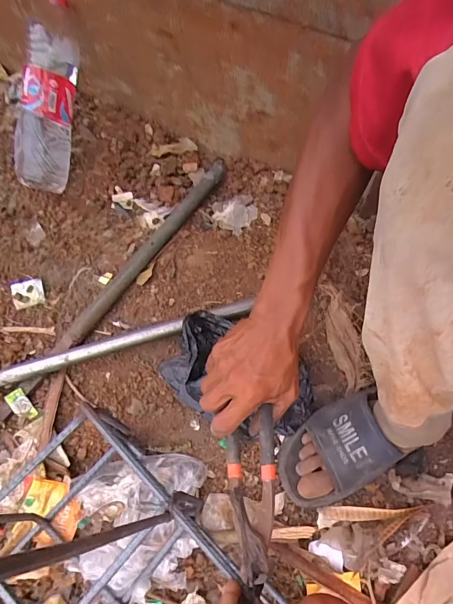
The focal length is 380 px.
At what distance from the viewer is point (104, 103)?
91.2cm

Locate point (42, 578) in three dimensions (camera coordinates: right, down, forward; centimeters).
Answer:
(-23.0, 34.9, 46.2)

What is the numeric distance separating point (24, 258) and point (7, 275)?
0.142 feet

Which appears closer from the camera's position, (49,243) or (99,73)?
(49,243)

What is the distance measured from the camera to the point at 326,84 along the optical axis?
638 millimetres

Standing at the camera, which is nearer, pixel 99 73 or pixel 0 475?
pixel 0 475

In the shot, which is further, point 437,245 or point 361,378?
point 361,378

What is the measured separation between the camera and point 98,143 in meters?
0.875

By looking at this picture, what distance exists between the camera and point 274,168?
81.1 centimetres

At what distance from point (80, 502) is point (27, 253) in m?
0.470

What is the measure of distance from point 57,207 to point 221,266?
348 mm

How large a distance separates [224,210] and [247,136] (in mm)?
165

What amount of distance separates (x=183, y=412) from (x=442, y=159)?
1.561 feet

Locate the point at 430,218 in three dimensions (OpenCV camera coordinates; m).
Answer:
(0.097, -0.038, 0.178)

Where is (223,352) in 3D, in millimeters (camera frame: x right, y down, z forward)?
(-1, 53, 385)

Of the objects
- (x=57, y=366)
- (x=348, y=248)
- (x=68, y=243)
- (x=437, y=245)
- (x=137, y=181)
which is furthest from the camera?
(x=137, y=181)

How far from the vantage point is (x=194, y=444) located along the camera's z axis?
1.778 ft

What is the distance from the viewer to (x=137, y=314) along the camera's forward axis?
2.158ft

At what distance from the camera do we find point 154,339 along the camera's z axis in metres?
0.605

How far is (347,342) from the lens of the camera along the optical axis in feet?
1.857

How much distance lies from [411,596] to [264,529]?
24.8 cm

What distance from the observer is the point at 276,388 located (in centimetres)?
36.1

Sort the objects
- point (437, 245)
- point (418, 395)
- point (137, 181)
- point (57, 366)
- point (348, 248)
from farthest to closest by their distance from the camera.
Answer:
point (137, 181) → point (348, 248) → point (57, 366) → point (418, 395) → point (437, 245)
